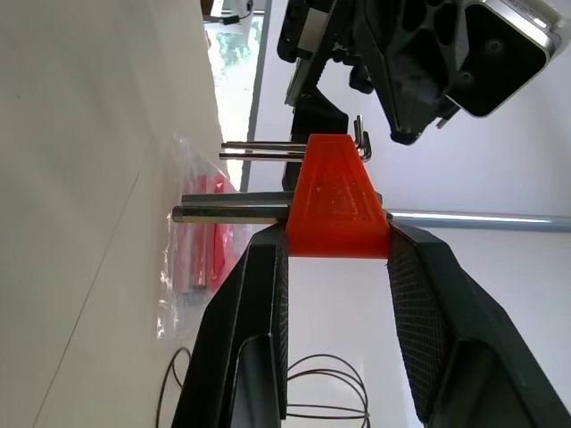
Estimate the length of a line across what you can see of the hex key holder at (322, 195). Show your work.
True size ~ 2.4 cm
Edges: (293, 195), (377, 196)
Size in pixels = sqrt((377 - 293)**2 + (196 - 195)**2) = 84 px
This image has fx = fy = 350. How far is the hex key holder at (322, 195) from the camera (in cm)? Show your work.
Distance from the camera = focal length * true size / size in pixels = 350 * 2.4 / 84 = 10.0 cm
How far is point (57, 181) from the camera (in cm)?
24.9
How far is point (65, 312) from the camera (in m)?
0.256
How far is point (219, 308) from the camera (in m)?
0.065
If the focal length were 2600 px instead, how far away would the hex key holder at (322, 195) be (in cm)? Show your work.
Distance from the camera = focal length * true size / size in pixels = 2600 * 2.4 / 84 = 74.3 cm
